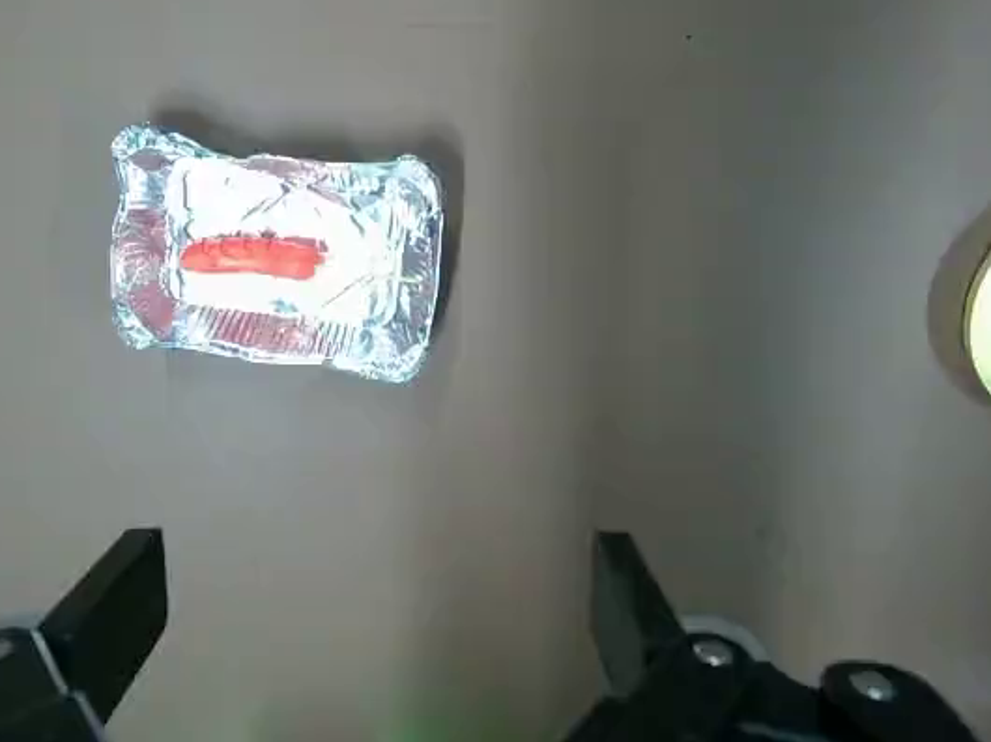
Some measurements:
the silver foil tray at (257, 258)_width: 14 centimetres
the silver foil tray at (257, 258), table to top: 4 centimetres
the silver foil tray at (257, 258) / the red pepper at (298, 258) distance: 3 centimetres
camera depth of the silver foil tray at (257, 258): 52 centimetres
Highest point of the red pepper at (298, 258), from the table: 2 centimetres
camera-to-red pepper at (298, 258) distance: 52 centimetres
